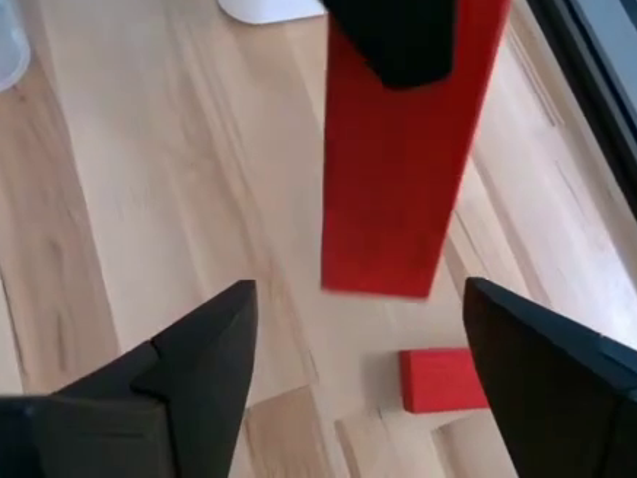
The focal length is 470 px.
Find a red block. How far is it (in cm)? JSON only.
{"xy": [439, 382], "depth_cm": 23.9}
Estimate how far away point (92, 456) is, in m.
0.044
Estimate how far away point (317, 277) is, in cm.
25.8
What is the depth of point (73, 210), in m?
0.241
